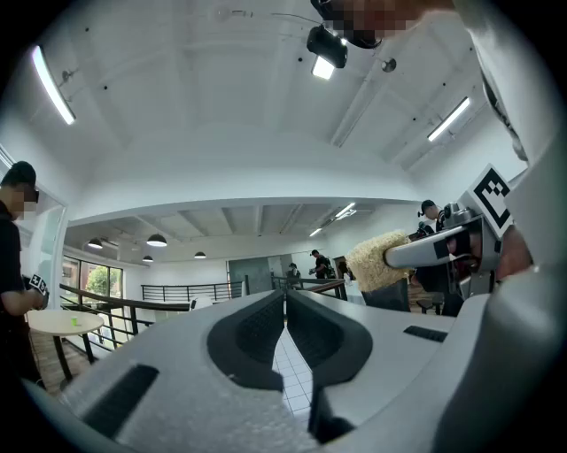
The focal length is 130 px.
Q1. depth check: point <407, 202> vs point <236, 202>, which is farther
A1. Looks like point <407, 202>.

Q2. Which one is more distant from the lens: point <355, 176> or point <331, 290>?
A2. Point <355, 176> is the farther one.

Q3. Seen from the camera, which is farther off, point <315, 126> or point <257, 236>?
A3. Point <257, 236> sits farther back.

